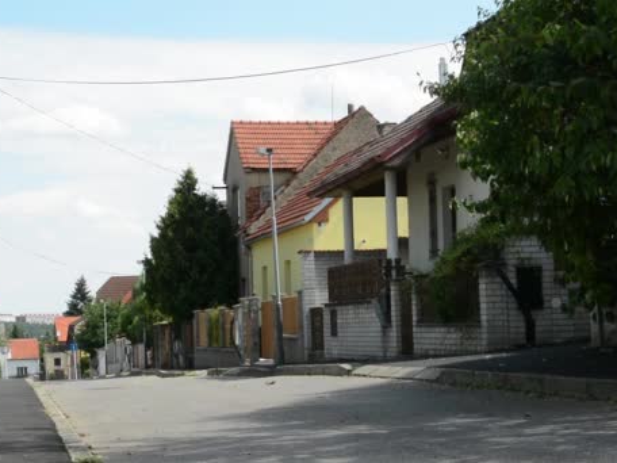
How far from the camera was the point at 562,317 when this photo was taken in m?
22.0

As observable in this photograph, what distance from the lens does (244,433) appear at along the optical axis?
11951mm

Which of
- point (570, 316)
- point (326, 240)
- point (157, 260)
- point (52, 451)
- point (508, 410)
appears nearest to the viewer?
point (52, 451)

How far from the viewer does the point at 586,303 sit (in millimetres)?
18591

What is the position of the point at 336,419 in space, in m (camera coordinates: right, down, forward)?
(0.29, 1.95, 13.07)

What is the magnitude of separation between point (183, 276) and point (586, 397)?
38.1 metres

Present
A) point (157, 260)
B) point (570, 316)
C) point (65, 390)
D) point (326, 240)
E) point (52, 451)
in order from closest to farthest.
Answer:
point (52, 451), point (570, 316), point (65, 390), point (326, 240), point (157, 260)

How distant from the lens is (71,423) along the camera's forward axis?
48.2 feet

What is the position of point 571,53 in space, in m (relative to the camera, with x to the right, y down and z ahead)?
(2.51, -1.70, 11.99)

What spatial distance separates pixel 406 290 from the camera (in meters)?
25.5

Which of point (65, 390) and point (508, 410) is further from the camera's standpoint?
point (65, 390)

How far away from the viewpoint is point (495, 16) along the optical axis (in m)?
15.0

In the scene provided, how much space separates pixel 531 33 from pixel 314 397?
6180mm

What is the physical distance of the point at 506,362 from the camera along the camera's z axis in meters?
17.6

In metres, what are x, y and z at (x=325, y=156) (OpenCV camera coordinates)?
(0.63, -2.81, 47.06)

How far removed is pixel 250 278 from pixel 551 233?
3229cm

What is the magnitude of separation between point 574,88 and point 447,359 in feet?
30.9

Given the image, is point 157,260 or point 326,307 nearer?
point 326,307

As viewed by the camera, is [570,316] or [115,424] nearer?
[115,424]

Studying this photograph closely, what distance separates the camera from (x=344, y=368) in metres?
22.5

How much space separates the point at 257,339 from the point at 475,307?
50.9ft

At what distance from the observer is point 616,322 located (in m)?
18.6

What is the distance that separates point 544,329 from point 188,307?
100 ft
